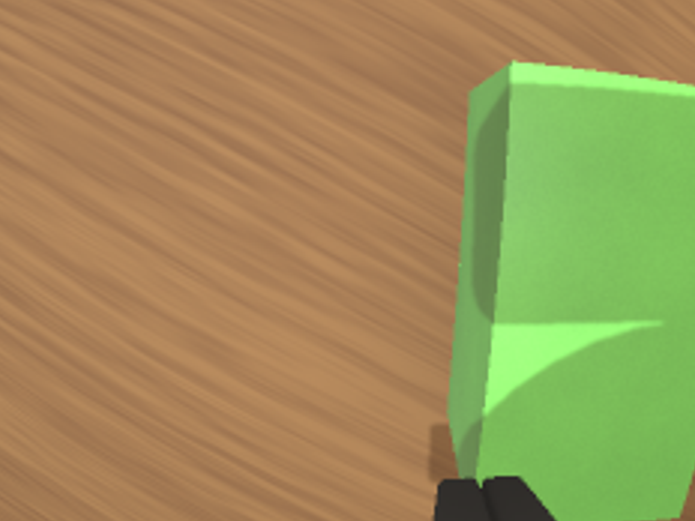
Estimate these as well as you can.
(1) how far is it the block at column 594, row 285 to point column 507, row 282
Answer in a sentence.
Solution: The actual distance between the block at column 594, row 285 and point column 507, row 282 is close to 0.6 inches.
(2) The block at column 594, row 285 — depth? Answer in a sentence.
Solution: The camera is separated from the block at column 594, row 285 by 3.7 inches.
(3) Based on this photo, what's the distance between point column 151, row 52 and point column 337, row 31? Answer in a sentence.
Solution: The vector from point column 151, row 52 to point column 337, row 31 has a length of 2.0 inches.
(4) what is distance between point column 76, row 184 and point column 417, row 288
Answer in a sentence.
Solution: A string stretched from point column 76, row 184 to point column 417, row 288 would measure 4.1 inches.
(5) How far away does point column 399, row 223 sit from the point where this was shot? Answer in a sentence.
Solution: The depth of point column 399, row 223 is 5.9 inches.
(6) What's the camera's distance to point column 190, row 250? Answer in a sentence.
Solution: Point column 190, row 250 has a depth from the camera of 6.2 inches.
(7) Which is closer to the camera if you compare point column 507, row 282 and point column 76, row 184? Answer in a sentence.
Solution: Comparing point column 507, row 282 and point column 76, row 184, the smaller distance from the camera belongs to point column 507, row 282.
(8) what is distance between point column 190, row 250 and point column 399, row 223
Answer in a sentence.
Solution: The real-world distance between point column 190, row 250 and point column 399, row 223 is approximately 2.3 inches.
